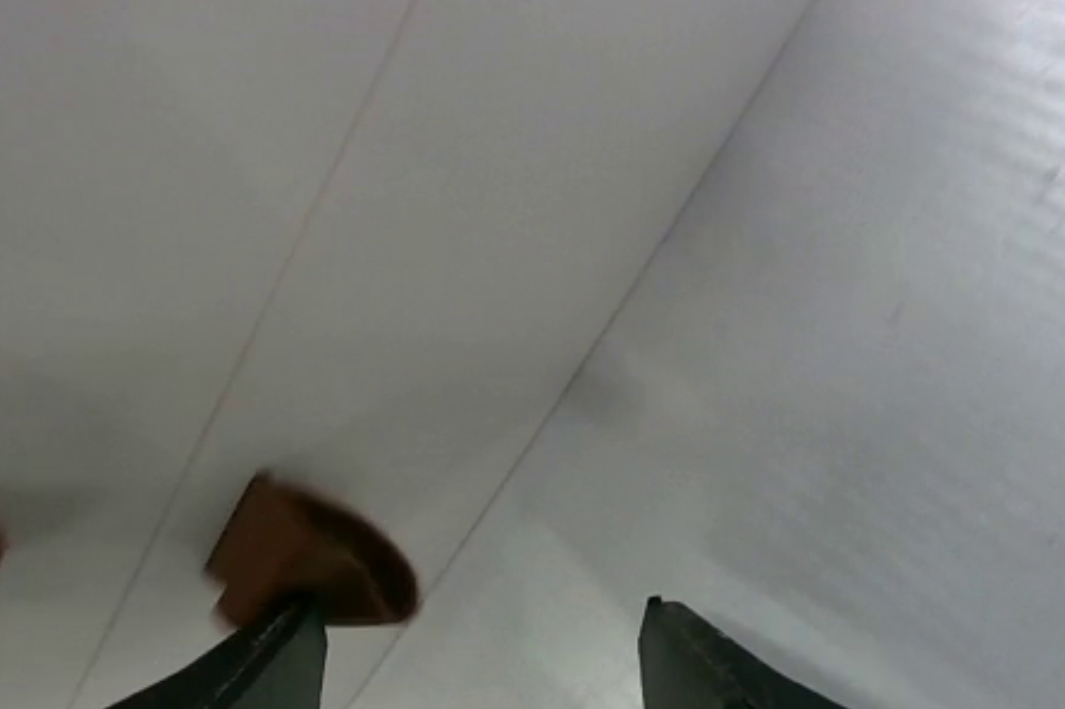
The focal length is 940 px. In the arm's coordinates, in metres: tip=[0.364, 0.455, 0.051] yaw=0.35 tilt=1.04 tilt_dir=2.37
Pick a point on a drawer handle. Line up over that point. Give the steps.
Drawer handle: pixel (306, 559)
Spot straight below the gripper: (596, 602)
Error right in the image ~ -0.010 m
Error up in the image ~ 0.011 m
Image right, in the arm's axes = (cos(yaw), sin(yaw)) = (cos(0.35), sin(0.35)) = (0.939, 0.343)
Image up, in the arm's axes = (-sin(yaw), cos(yaw)) = (-0.343, 0.939)
Move = error right * image right + error up * image up = -0.010 * (0.939, 0.343) + 0.011 * (-0.343, 0.939) = (-0.013, 0.007) m
Goal = tip + move = (0.364, 0.455) + (-0.013, 0.007) = (0.351, 0.462) m
Length of the move = sqrt((-0.013)**2 + 0.007**2) = 0.015 m
Lined up before moving (within 0.02 m)? 0.015 < 0.02, so yes
